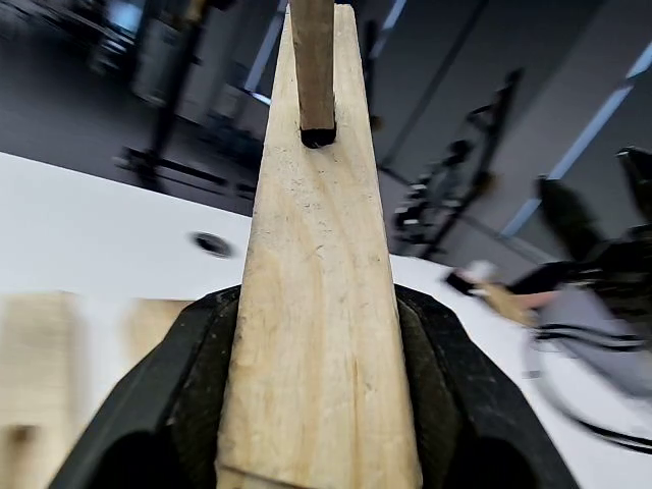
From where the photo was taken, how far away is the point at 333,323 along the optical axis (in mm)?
75

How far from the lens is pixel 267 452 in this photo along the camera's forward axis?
0.06 m

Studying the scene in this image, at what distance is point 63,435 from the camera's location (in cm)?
13.7

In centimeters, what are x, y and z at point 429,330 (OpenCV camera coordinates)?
(2.2, 1.4, 6.7)

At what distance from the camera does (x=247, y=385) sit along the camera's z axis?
0.07m

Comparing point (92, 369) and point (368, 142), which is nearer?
point (368, 142)

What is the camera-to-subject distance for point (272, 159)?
0.10m

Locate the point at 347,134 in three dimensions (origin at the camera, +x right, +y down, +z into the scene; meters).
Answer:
(0.007, -0.045, 0.106)

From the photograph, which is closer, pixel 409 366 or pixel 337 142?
pixel 409 366

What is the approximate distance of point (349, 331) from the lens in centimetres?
7.4

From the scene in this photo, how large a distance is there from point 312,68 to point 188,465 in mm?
100

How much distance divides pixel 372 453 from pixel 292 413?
0.02m

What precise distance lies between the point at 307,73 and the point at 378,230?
0.166 ft

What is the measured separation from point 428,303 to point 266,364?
42 millimetres

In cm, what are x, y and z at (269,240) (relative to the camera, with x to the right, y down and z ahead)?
(-1.6, -0.7, 8.7)

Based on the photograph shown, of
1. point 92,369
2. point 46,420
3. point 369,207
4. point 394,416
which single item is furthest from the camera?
point 92,369

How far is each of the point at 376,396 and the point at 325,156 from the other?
74 mm

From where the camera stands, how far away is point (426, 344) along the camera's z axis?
0.213 feet

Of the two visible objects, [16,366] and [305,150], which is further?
[16,366]

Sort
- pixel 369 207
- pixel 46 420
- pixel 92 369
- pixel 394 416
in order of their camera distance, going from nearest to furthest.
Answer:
pixel 394 416, pixel 369 207, pixel 46 420, pixel 92 369

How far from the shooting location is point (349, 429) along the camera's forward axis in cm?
6.3

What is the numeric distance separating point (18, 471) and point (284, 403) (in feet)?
0.45

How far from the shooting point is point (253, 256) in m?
0.09
